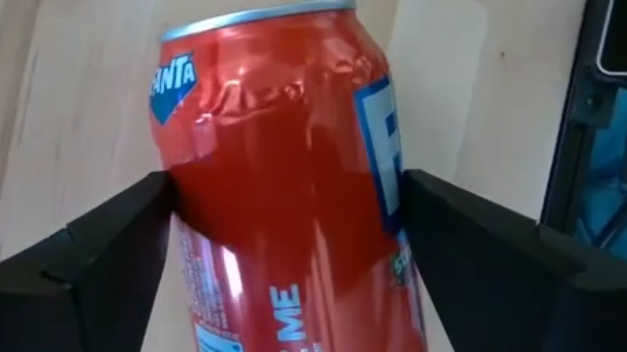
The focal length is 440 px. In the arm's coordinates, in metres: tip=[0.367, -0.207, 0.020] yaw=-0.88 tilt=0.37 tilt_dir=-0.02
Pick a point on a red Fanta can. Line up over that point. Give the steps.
Red Fanta can: at (273, 167)
Where the gripper would land: (289, 193)
Offset right in the image ~ -0.010 m
Offset up in the image ~ 0.011 m
Image right, in the arm's axes = (cos(yaw), sin(yaw)) = (cos(-0.88), sin(-0.88)) = (0.637, -0.771)
Image up, in the arm's axes = (-sin(yaw), cos(yaw)) = (0.771, 0.637)
Move = offset right * image right + offset up * image up = -0.010 * (0.637, -0.771) + 0.011 * (0.771, 0.637) = (0.002, 0.015) m
Target = tip + move = (0.367, -0.207) + (0.002, 0.015) = (0.369, -0.192) m
Distance to move = sqrt(0.002**2 + 0.015**2) = 0.015 m
Lined up to begin with (within 0.02 m)? 0.015 < 0.02, so yes
